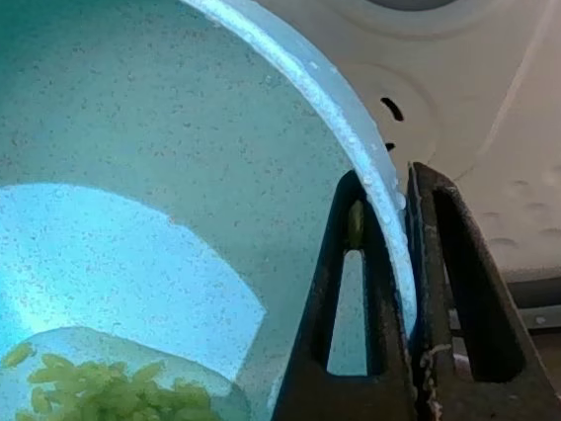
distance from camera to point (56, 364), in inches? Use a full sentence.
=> The camera's distance to point (56, 364) comes out to 7 in.
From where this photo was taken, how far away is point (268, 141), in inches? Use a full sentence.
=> Point (268, 141) appears at a camera distance of 6 in.
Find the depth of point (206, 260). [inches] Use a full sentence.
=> Relative to the camera, point (206, 260) sits at a depth of 6 in.
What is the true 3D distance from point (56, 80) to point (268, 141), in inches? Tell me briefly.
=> Straight-line distance, point (56, 80) to point (268, 141): 2 in.
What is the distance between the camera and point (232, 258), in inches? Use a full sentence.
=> The depth of point (232, 258) is 6 in.
